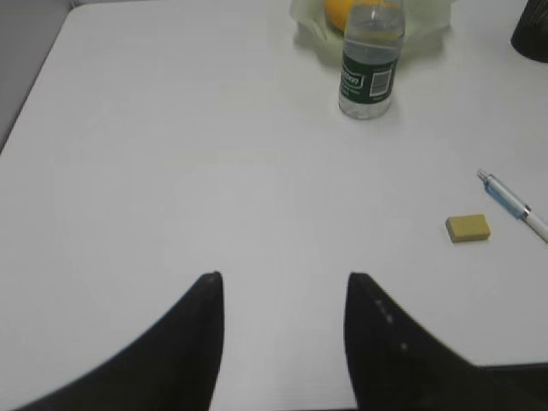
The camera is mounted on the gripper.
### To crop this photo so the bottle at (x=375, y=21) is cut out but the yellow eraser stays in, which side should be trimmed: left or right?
left

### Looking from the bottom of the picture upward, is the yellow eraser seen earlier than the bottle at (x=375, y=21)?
yes

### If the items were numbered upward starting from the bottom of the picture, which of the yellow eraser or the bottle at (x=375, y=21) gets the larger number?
the bottle

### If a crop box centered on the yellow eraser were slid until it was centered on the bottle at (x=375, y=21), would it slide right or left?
left

